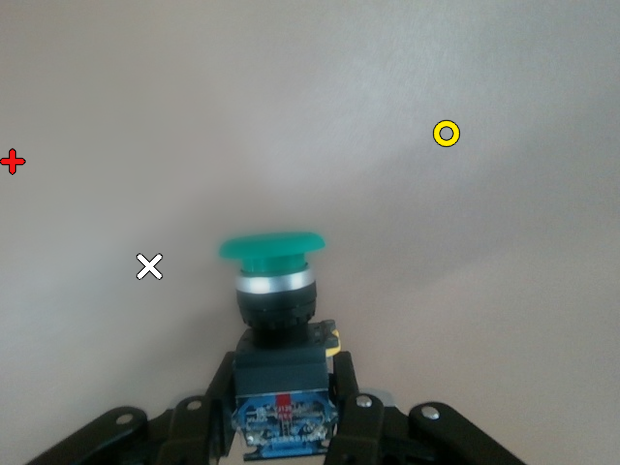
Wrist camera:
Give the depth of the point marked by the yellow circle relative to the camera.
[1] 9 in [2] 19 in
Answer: 1
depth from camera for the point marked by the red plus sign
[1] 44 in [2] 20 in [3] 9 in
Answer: 3
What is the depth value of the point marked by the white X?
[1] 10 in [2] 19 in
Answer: 1
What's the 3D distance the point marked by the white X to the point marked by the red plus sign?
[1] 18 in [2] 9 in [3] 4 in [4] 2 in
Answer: 3
